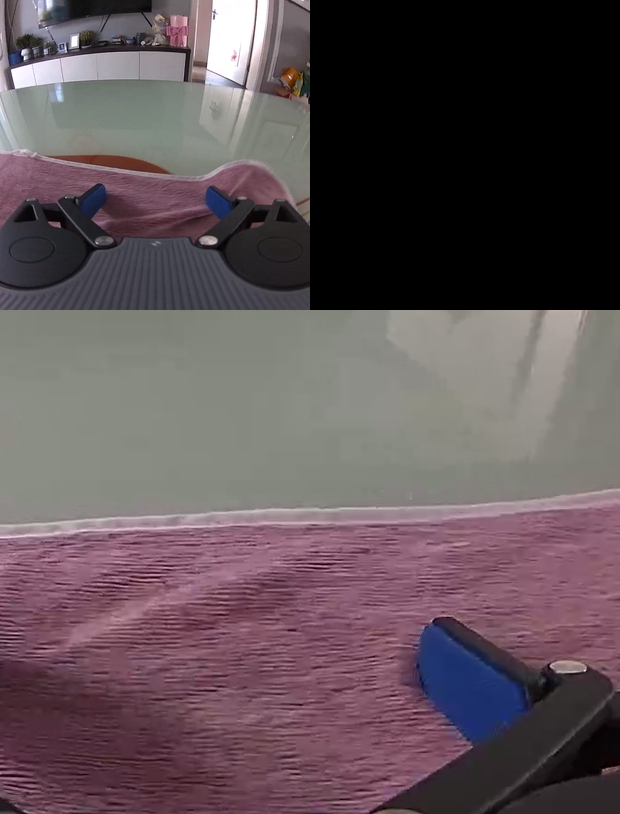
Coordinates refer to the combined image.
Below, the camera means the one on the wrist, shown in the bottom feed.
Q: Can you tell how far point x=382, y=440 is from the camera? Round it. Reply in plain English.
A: Point x=382, y=440 is at a depth of 21 centimetres.
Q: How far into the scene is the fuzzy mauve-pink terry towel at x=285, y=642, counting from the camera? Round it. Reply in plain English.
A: The fuzzy mauve-pink terry towel at x=285, y=642 lies at roughly 16 centimetres from the camera.
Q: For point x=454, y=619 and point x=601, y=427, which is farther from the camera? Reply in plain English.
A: Between point x=454, y=619 and point x=601, y=427, the object deeper in the scene is point x=601, y=427.
